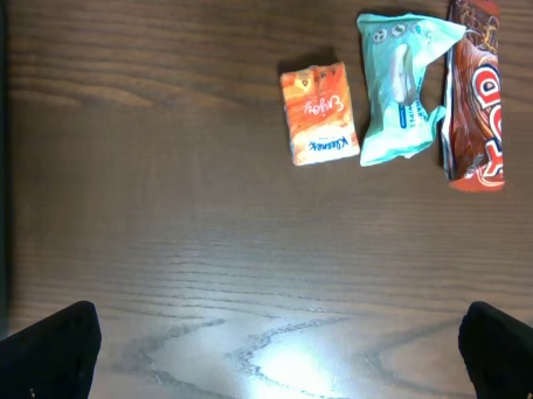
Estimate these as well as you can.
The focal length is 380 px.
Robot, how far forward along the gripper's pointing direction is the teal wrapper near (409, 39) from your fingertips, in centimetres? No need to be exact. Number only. 23
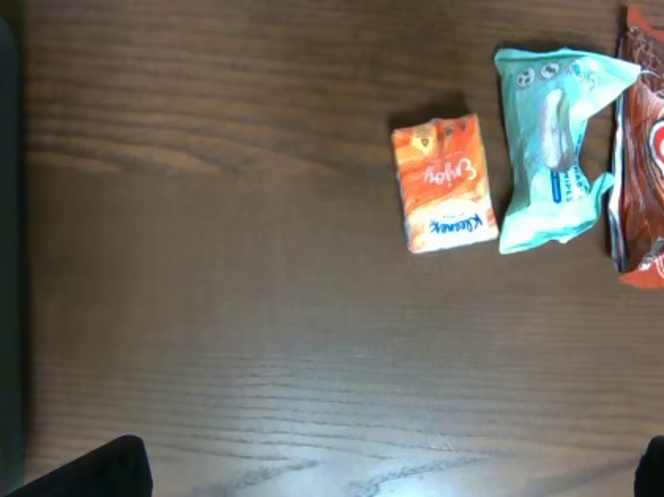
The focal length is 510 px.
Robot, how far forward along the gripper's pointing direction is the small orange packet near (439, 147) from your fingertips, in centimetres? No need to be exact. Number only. 23
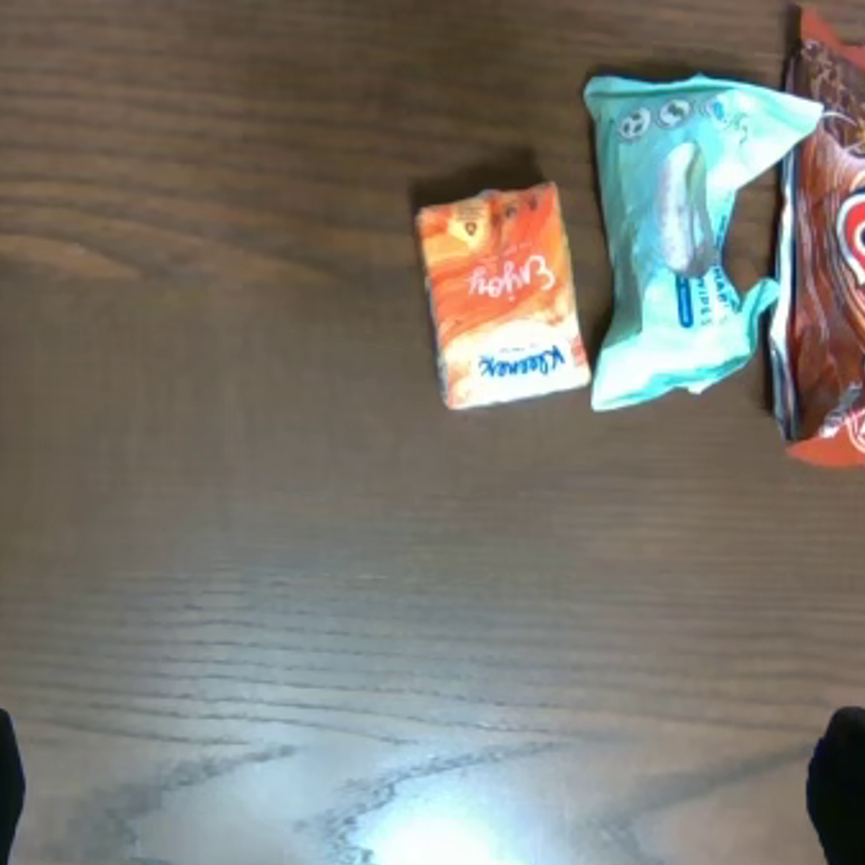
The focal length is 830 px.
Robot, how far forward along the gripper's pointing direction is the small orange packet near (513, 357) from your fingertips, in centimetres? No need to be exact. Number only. 21
